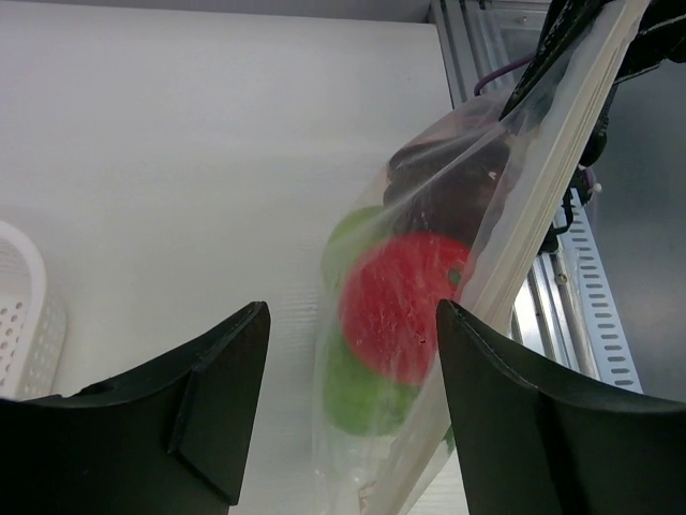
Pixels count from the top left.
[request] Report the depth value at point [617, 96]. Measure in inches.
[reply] 22.3
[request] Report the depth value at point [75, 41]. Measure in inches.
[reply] 20.1
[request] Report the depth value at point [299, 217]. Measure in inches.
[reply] 17.3
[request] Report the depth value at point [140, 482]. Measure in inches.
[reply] 2.6
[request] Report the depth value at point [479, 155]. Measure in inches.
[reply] 6.3
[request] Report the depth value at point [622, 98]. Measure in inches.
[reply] 22.2
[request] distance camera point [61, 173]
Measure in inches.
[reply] 17.0
